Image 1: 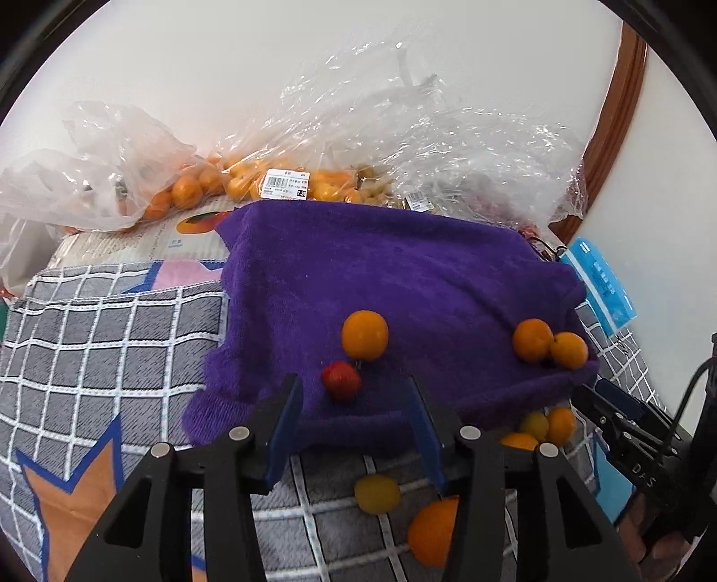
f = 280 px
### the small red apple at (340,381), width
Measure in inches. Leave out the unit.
0.8

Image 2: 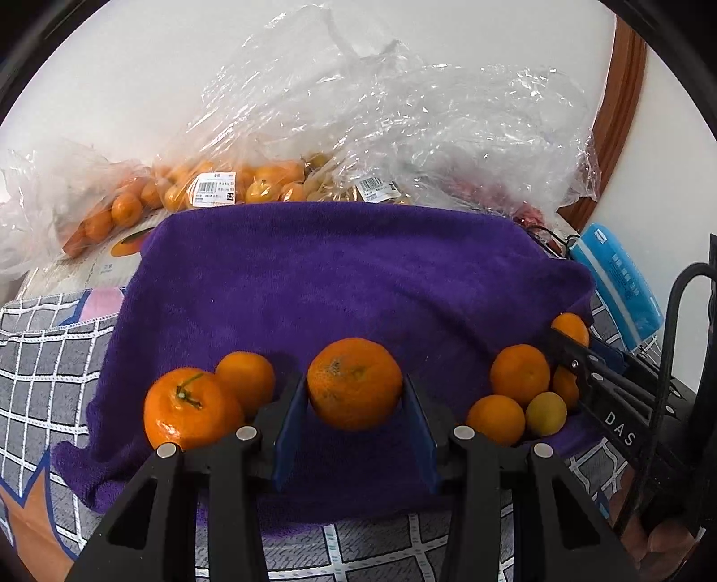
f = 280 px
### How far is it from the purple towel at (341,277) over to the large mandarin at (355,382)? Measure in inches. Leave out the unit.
4.4

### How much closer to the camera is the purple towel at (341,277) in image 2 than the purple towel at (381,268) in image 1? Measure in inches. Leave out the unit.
2.0

